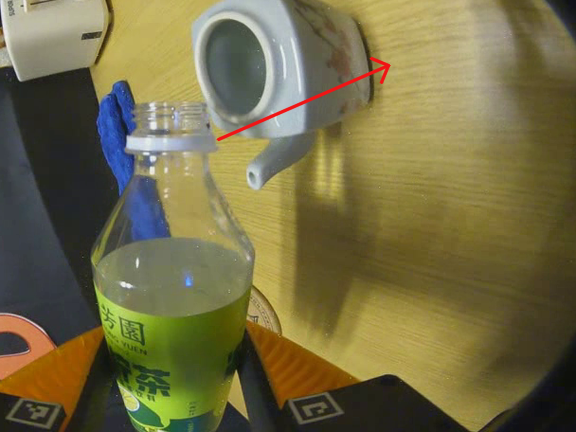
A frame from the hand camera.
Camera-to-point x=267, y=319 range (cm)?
28.6 cm.
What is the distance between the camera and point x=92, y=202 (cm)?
51.2 cm.
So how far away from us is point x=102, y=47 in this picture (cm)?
33.2 cm.
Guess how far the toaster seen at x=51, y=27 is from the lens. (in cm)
21.4 cm.
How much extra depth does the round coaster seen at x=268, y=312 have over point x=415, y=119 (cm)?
16.2 cm.
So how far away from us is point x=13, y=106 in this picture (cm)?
34.9 cm.
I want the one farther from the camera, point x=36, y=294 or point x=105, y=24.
Point x=36, y=294.
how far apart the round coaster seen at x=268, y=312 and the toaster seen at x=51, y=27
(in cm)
45.3 cm.
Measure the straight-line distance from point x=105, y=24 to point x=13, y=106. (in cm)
29.3 cm.
